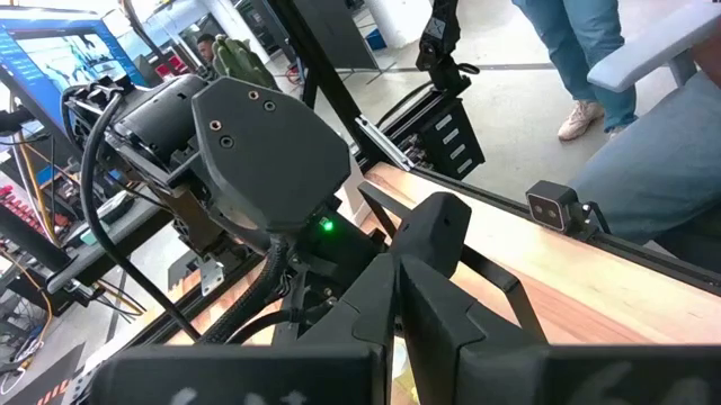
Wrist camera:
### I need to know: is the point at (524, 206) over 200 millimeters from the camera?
Yes

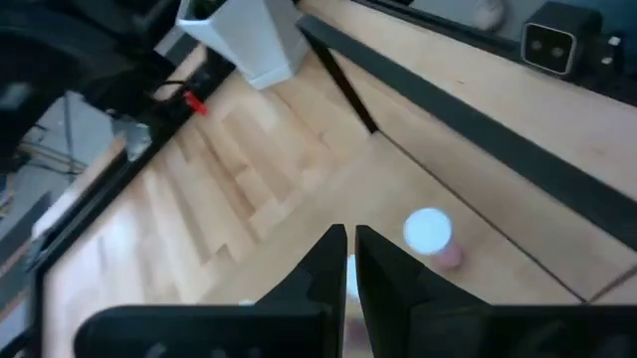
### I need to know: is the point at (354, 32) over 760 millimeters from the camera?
No

